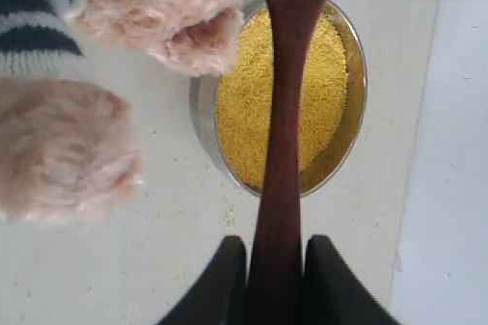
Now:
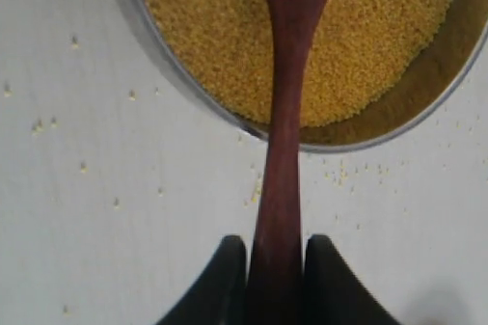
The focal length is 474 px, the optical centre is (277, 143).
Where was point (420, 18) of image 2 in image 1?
[321, 137]
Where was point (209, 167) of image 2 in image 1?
[205, 199]
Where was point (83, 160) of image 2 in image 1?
[147, 191]
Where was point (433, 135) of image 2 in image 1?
[323, 190]
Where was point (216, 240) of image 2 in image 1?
[202, 240]
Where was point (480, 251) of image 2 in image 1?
hidden
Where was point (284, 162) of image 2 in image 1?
moved
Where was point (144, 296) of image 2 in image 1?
[162, 268]
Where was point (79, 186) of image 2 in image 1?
[143, 204]
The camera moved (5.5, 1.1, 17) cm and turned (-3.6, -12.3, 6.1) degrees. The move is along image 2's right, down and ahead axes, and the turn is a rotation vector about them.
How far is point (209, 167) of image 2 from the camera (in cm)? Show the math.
Same point in image 1: (205, 199)
Lens distortion: small
With the camera's turn undone = (205, 199) rotated by (3.6, 12.3, -6.1) degrees = (312, 170)
Shift in x = 312 − 209 = 103 px
Pixels from centre = 312 − 277 = 35 px
Depth = (focal length × move right − pixels from centre × move ahead) ÷ shift = (474 × 5.5 − 35 × 17) ÷ 103 = (2607 − 595) ÷ 103 = 2012 ÷ 103 = 19.5 cm
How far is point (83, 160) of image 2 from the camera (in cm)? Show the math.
Same point in image 1: (147, 191)
Lens distortion: small
With the camera's turn undone = (147, 191) rotated by (3.6, 12.3, -6.1) degrees = (256, 168)
Shift in x = 256 − 83 = 173 px
Pixels from centre = 256 − 277 = -21 px
Depth = (focal length × move right − pixels from centre × move ahead) ÷ shift = (474 × 5.5 − (-21) × 17) ÷ 173 = (2607 − (-357)) ÷ 173 = 2964 ÷ 173 = 17.1 cm
